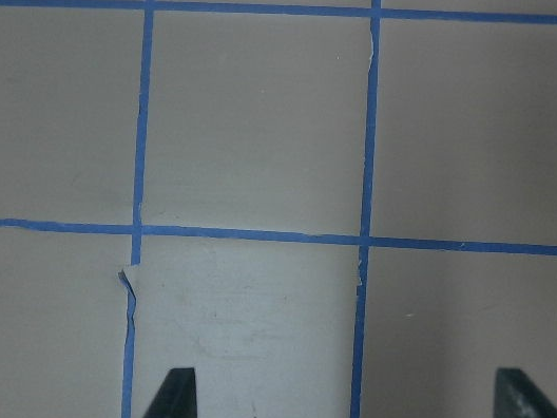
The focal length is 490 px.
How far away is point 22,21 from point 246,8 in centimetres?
24.4

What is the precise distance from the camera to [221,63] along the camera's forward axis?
52.2 centimetres

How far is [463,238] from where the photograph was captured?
0.499 m

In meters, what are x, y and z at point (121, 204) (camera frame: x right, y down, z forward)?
(-0.167, -0.005, 0.532)

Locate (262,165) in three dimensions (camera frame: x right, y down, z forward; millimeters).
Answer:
(-17, -46, 518)

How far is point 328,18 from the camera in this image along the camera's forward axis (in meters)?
0.511

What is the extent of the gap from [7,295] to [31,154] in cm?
15.3

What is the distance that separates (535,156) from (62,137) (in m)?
0.499

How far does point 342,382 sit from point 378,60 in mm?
339

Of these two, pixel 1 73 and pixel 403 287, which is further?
pixel 1 73

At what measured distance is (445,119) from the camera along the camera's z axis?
1.641ft

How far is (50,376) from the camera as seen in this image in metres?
0.539

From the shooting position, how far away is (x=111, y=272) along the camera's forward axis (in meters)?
0.533

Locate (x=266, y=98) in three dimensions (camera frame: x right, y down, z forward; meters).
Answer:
(-0.013, -0.117, 0.517)

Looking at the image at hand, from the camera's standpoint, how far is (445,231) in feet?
1.642

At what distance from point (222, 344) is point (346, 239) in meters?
0.172

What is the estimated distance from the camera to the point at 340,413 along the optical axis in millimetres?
511

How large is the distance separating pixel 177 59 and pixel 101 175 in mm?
148

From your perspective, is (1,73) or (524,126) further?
(1,73)

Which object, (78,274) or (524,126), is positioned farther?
(78,274)

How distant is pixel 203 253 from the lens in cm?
52.4
